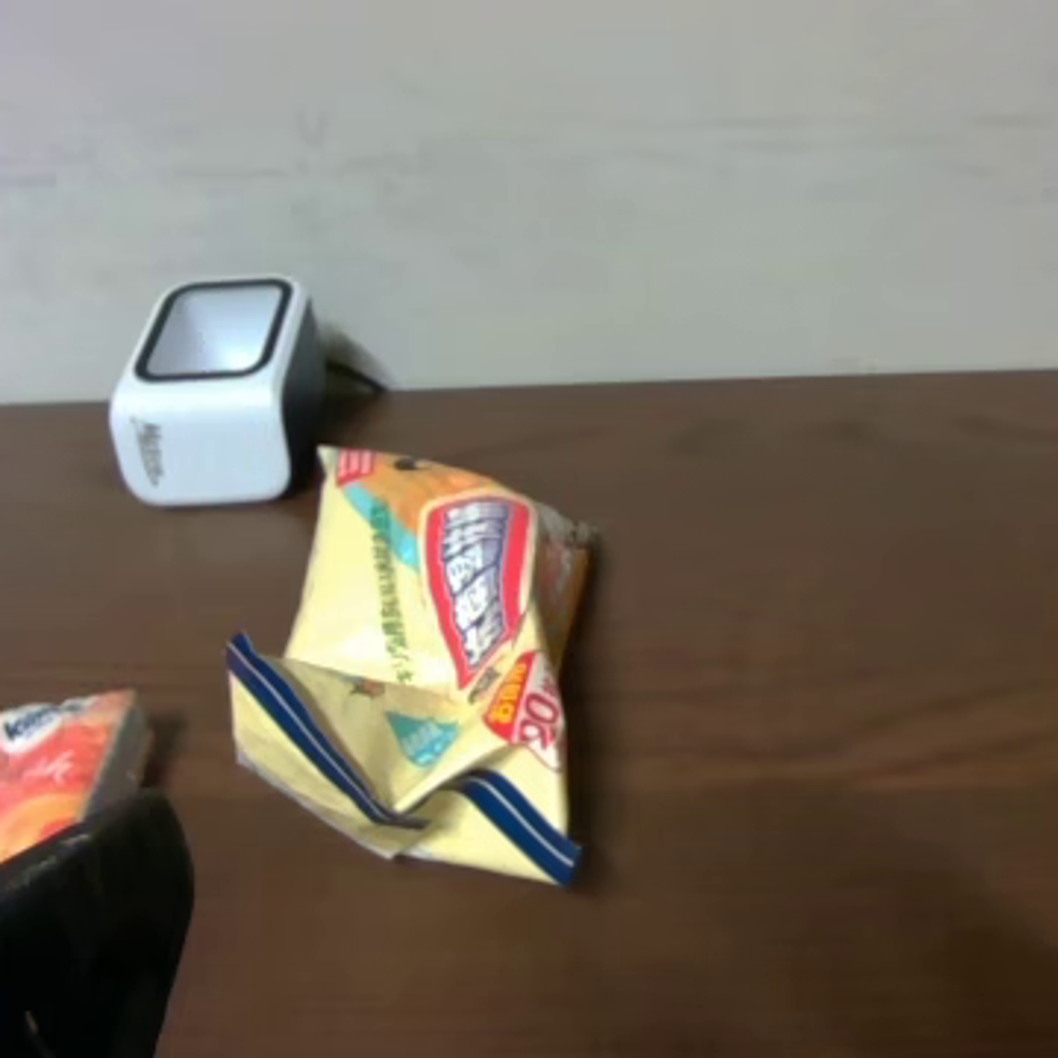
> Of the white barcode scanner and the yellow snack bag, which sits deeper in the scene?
the white barcode scanner
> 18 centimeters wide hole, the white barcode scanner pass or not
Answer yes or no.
yes
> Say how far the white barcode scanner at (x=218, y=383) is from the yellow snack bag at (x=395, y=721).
27.1 centimeters
